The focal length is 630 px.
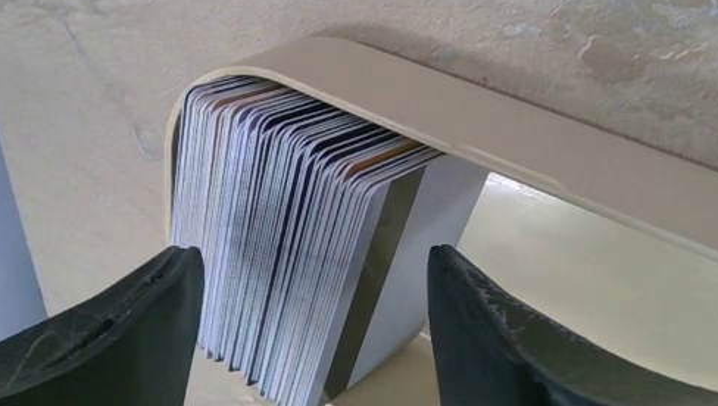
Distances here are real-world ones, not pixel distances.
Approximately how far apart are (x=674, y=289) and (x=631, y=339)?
0.022 meters

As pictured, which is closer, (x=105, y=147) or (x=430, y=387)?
(x=430, y=387)

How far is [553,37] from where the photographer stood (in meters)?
0.156

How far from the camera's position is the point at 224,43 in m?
0.210

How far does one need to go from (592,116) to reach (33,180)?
0.269 metres

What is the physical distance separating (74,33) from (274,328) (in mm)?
157

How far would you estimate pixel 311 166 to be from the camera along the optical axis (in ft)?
0.452

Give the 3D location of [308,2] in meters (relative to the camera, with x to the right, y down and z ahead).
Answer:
(-0.015, -0.061, 0.186)

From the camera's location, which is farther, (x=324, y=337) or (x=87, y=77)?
(x=87, y=77)

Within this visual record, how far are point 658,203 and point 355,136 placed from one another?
0.065 m

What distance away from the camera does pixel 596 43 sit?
0.152 metres

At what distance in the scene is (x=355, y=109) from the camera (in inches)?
5.58

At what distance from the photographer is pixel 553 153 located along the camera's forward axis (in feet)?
0.456

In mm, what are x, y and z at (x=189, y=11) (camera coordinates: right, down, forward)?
(-58, -66, 211)

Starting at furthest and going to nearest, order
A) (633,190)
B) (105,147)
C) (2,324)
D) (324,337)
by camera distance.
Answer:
1. (2,324)
2. (105,147)
3. (324,337)
4. (633,190)

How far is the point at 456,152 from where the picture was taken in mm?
135

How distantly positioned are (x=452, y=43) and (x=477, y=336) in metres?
0.093

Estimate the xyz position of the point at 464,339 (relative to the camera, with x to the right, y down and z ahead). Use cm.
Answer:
(1.9, 2.4, 11.4)

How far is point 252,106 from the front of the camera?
14.4 cm

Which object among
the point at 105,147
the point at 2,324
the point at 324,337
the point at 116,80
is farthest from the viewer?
the point at 2,324

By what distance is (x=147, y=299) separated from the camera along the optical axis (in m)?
0.108

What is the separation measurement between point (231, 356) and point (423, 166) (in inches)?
3.29

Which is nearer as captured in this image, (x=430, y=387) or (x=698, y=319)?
(x=698, y=319)
